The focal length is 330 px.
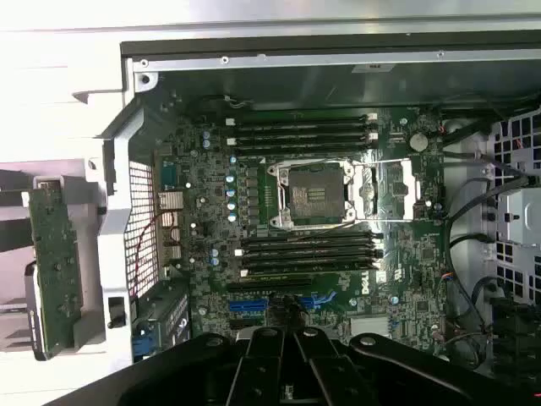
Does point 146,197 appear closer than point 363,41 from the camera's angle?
No

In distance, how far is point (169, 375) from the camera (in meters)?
0.085

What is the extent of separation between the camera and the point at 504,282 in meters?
0.364

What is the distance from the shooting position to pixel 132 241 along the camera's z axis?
9.97 inches

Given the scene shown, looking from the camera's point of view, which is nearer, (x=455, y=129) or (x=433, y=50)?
(x=433, y=50)

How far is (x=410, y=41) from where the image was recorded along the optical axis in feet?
0.679

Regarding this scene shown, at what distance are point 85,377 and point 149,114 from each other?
32.1 cm

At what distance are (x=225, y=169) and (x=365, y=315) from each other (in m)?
0.221

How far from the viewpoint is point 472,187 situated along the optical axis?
37.4cm

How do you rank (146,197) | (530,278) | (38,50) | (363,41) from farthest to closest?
(38,50), (530,278), (146,197), (363,41)

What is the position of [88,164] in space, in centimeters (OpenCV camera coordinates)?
(-12.1, -2.8, 22.0)

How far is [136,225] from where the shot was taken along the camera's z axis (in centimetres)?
26.4

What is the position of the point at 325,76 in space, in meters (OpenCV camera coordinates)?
(0.041, -0.095, 0.242)

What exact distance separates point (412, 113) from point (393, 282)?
0.606ft

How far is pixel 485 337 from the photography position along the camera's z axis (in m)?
0.341

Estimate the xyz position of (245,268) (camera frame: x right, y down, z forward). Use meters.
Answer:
(-0.026, 0.066, 0.355)

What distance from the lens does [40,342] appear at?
0.971ft

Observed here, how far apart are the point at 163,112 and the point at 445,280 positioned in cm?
33.3

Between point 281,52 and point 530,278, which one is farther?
point 530,278

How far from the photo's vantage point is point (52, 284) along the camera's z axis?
1.007 ft

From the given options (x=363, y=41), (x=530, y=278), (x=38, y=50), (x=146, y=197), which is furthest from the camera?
(x=38, y=50)

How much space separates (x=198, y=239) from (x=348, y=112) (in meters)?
0.210

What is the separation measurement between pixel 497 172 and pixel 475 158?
1.06 inches
